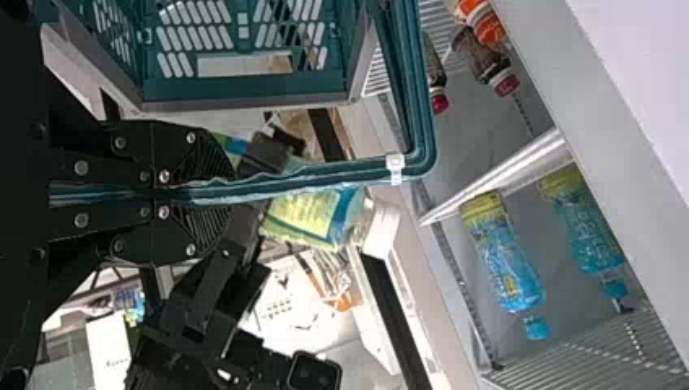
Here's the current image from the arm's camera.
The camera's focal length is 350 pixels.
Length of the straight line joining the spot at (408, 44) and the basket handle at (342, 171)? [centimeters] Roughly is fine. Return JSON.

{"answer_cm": 7}

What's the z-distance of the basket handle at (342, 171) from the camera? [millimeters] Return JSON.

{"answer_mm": 160}

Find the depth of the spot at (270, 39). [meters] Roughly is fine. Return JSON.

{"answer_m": 0.35}

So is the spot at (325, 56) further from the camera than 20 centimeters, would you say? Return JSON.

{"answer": true}

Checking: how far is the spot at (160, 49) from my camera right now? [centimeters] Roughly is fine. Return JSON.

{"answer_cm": 32}

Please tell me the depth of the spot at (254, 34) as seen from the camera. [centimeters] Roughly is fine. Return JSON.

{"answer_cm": 35}

